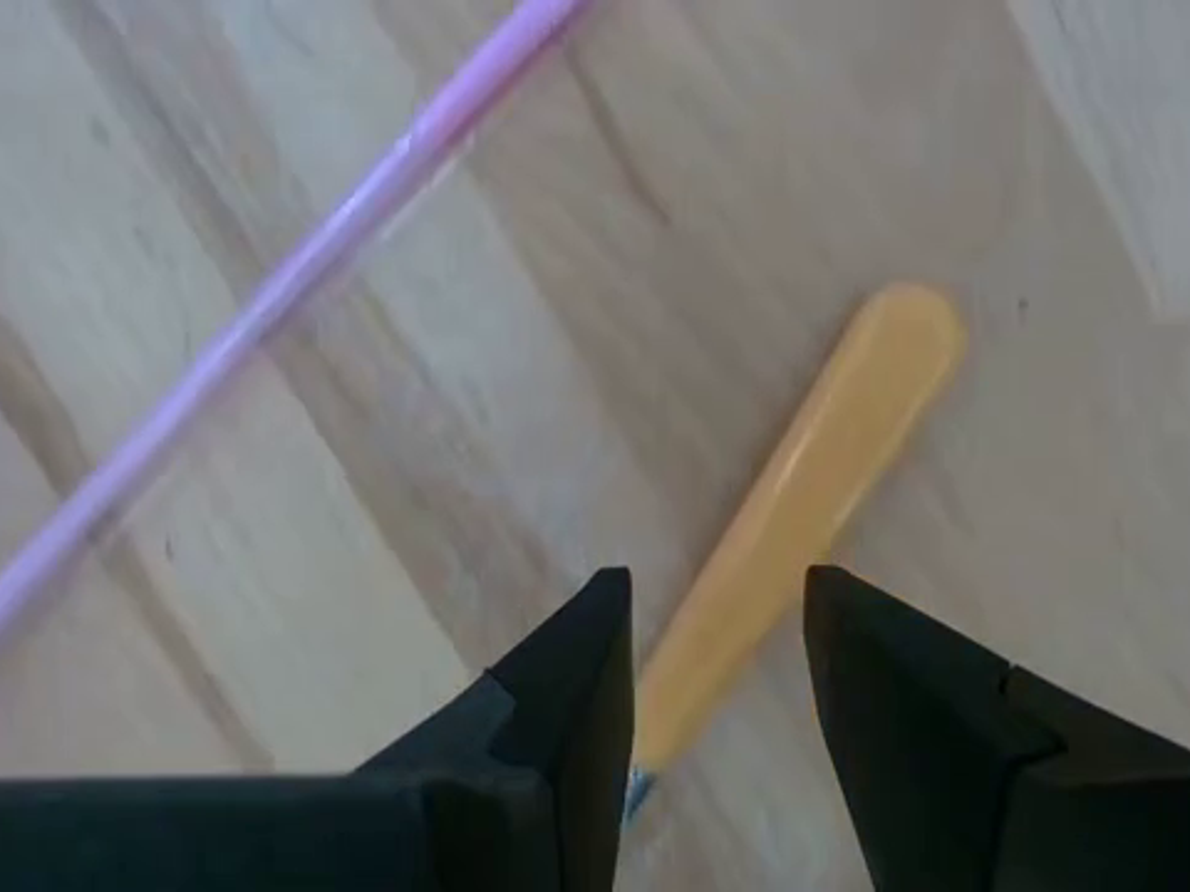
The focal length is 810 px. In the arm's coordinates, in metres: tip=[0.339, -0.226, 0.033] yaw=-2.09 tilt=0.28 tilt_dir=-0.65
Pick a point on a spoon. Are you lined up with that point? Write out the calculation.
Spoon: pixel (794, 538)
Going straight down, the gripper lands at: (686, 541)
Gap right in the image ≈ 0.018 m
Gap up in the image ≈ 0.002 m
Image right, in the arm's axes = (cos(yaw), sin(yaw)) = (cos(-2.09), sin(-2.09)) = (-0.496, -0.868)
Image up, in the arm's axes = (-sin(yaw), cos(yaw)) = (0.868, -0.496)
Move = gap right · image right + gap up · image up = 0.018 · (-0.496, -0.868) + 0.002 · (0.868, -0.496) = (-0.007, -0.017) m
Goal = tip + move = (0.339, -0.226) + (-0.007, -0.017) = (0.332, -0.243) m
Length of the move = √((-0.007)² + (-0.017)²) = 0.018 m
Lined up (within 0.02 m)? 0.018 < 0.02, so yes
